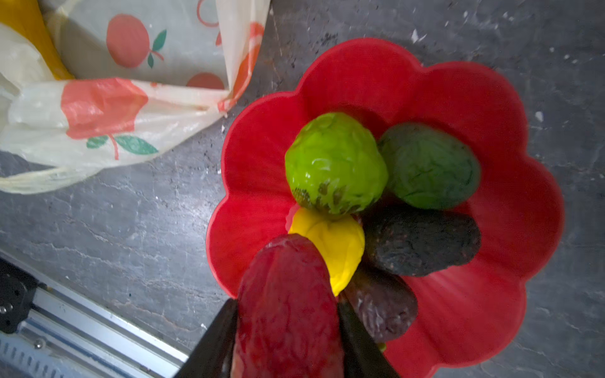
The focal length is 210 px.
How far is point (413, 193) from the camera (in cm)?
15.3
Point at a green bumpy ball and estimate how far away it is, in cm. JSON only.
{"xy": [337, 177], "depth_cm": 12.9}
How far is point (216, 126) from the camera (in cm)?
20.8
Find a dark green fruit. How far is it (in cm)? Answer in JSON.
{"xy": [417, 242], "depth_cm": 15.1}
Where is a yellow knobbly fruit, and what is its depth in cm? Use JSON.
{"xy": [337, 237], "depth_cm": 15.0}
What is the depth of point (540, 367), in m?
0.21
